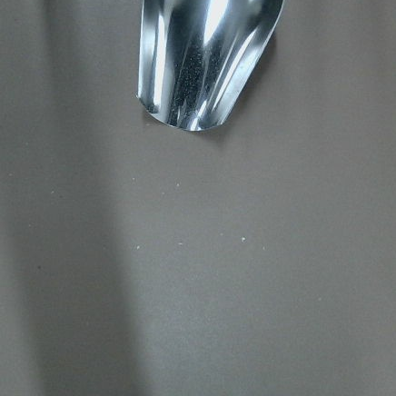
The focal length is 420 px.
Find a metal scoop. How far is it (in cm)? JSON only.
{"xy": [207, 42], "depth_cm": 30.3}
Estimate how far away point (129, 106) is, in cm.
33.3
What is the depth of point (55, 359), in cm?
35.1
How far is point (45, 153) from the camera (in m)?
0.336
